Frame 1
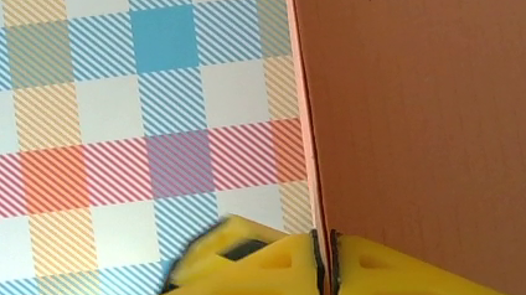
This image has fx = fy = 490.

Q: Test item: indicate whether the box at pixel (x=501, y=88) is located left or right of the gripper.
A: Right.
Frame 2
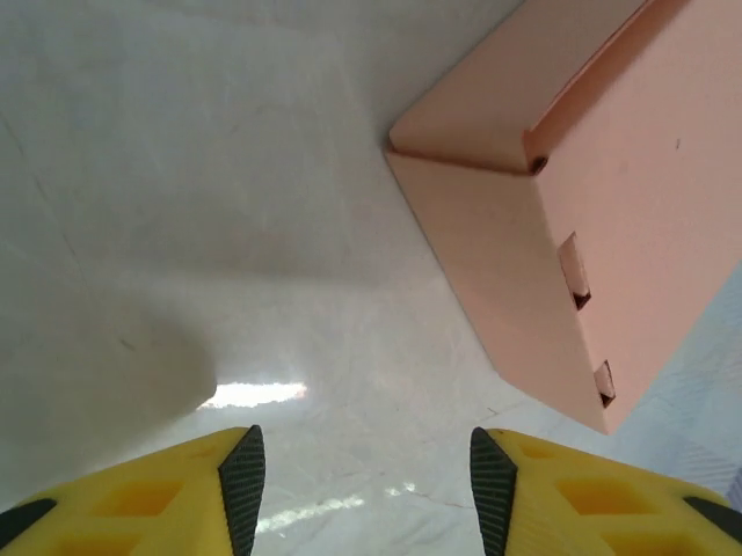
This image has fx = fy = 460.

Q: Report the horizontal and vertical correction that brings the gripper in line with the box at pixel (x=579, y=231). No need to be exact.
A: 0.04 meters to the right, 0.04 meters up.
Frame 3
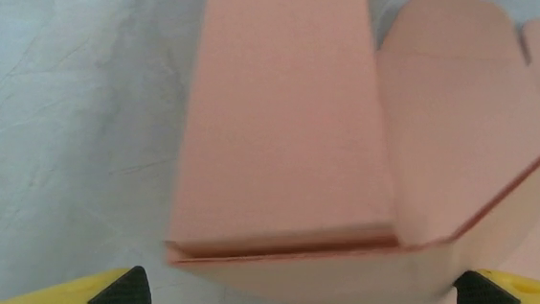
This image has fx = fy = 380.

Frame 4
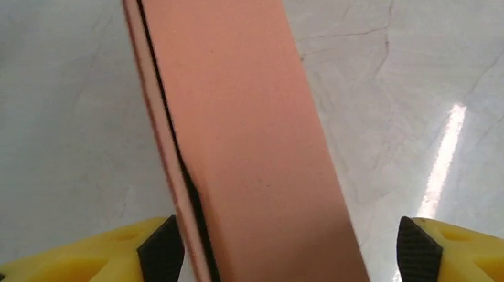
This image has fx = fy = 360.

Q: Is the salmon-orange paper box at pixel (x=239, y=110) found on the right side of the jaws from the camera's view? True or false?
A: False.
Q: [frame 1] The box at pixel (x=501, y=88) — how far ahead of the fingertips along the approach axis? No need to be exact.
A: 0.04 meters.
